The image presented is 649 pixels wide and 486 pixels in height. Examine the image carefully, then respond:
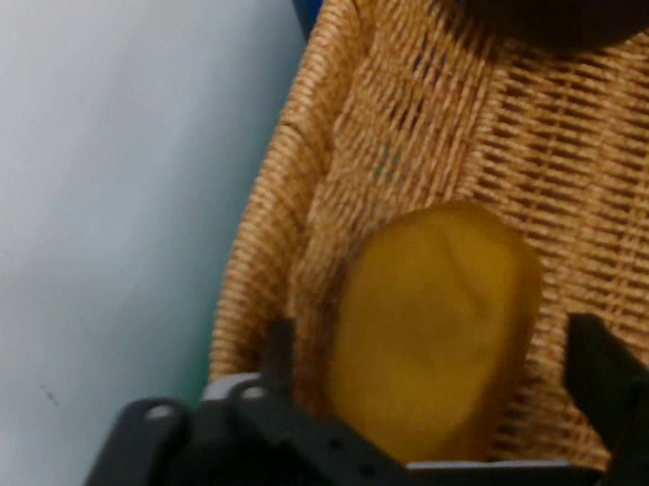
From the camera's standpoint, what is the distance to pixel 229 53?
1.280ft

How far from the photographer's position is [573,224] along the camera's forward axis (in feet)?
0.840

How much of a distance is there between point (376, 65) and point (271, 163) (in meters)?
0.062

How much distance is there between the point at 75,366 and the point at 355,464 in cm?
26.0

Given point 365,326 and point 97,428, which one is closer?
point 365,326

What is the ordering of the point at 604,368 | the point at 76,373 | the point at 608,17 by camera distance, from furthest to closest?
the point at 76,373 → the point at 608,17 → the point at 604,368

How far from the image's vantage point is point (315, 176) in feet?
0.739

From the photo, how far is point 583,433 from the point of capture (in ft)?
0.762

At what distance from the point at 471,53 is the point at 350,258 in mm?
94

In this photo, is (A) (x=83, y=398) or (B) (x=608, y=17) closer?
(B) (x=608, y=17)

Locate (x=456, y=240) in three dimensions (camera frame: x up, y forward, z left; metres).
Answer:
(0.001, 0.213, -0.038)

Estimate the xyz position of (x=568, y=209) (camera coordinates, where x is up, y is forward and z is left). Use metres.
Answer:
(0.011, 0.258, -0.083)

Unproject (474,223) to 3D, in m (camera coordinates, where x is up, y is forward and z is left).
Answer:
(0.006, 0.218, -0.044)

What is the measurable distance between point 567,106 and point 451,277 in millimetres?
100

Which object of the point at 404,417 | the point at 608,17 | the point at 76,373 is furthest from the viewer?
the point at 76,373

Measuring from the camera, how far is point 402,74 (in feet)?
0.854

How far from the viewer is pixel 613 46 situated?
0.256 m

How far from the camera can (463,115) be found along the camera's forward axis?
272 mm

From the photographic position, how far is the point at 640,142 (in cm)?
26.3

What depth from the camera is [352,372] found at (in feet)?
0.675

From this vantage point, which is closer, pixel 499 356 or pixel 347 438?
pixel 347 438

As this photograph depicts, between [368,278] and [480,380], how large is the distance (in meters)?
0.042

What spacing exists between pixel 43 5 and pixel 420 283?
0.663 feet
